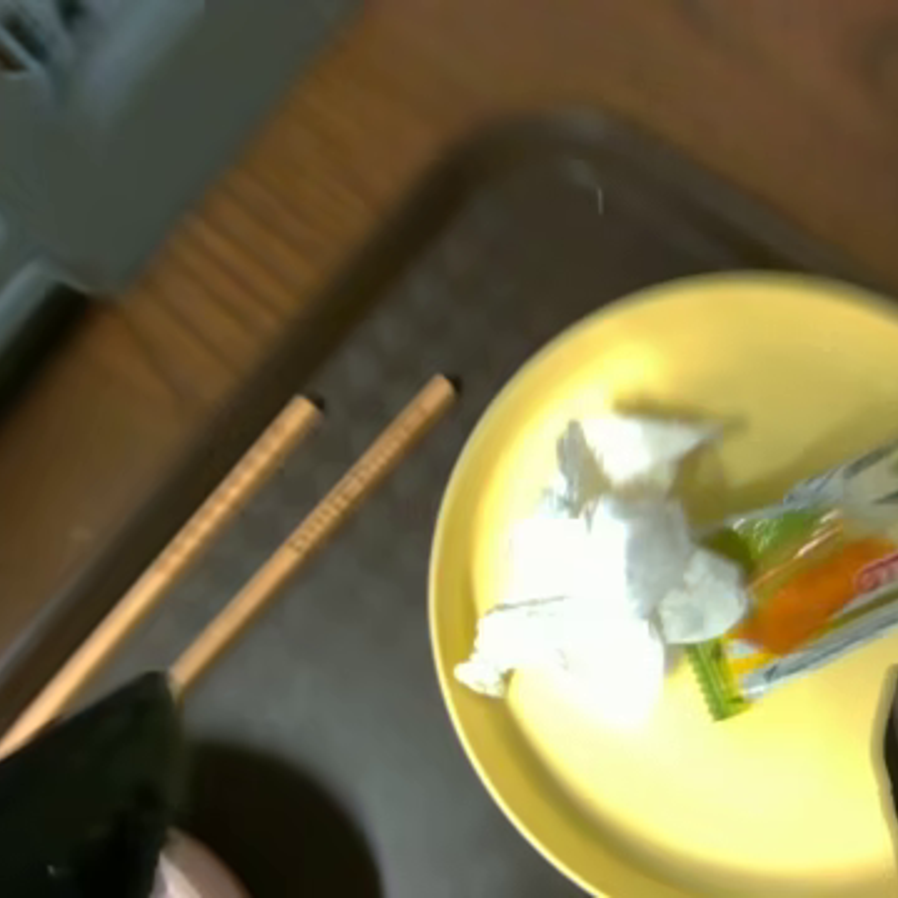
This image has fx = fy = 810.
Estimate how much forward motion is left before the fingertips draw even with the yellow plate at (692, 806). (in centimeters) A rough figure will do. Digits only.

9

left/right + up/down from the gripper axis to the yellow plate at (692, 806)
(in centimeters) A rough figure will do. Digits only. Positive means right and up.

[+5, -12]

